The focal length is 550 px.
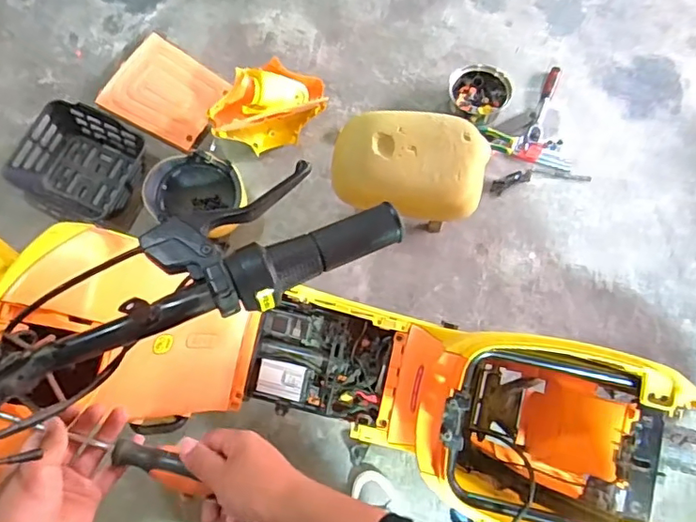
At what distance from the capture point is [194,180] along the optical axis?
1.403m

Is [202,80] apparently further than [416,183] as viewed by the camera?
Yes

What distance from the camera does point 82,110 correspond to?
146.8 cm

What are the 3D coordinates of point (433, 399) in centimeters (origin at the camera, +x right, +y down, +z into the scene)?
(12.1, 19.7, 77.7)

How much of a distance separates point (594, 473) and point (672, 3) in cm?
138.0

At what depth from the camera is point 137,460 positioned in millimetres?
487

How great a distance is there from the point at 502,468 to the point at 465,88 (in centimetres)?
100.1

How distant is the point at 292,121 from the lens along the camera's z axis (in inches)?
57.36

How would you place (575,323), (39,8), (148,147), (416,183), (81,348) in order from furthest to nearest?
(39,8), (148,147), (575,323), (416,183), (81,348)

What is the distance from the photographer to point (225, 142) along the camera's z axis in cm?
149.5

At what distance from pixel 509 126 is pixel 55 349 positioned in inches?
53.85

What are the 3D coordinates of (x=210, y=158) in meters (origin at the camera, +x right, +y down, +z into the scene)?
(-0.347, -0.261, 1.378)

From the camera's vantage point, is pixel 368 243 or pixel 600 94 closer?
pixel 368 243

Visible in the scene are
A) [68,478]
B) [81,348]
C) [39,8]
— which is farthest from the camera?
[39,8]

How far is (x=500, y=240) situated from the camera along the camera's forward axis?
4.642 ft

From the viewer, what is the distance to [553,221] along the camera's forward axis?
141.8cm

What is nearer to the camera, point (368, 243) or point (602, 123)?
point (368, 243)

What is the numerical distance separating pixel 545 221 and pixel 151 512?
1201 mm

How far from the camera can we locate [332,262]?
0.427 m

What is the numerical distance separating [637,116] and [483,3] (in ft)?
1.811

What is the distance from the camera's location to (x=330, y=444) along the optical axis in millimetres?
1291

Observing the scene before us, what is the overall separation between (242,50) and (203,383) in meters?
1.030

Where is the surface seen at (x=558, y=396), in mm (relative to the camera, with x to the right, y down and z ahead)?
(384, 248, 1004)
